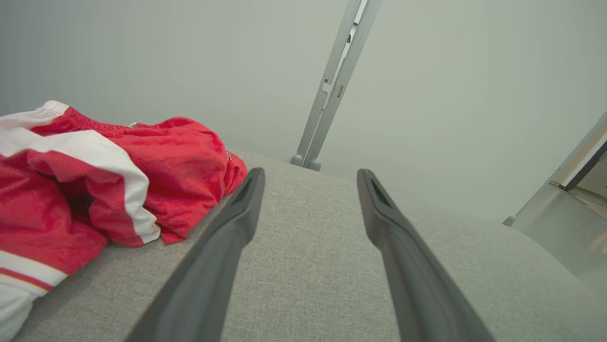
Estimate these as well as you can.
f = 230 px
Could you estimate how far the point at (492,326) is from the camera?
about 26.8 centimetres
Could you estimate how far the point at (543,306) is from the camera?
about 33.1 centimetres
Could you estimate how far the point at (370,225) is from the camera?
about 8.5 centimetres
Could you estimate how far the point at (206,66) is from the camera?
about 66.1 centimetres
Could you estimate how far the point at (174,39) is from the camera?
about 62.4 centimetres
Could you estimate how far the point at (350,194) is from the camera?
about 43.5 centimetres
